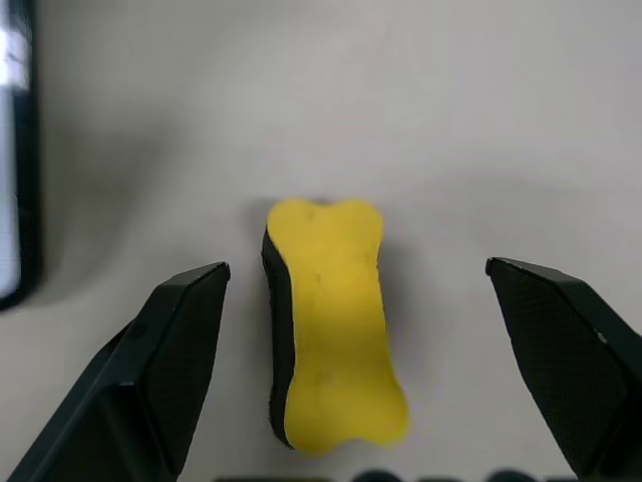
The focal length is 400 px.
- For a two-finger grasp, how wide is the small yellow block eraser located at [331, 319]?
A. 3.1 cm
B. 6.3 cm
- A. 3.1 cm
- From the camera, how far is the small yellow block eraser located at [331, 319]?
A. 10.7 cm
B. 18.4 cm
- A. 10.7 cm
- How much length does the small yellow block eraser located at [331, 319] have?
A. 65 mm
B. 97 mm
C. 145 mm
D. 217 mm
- A. 65 mm
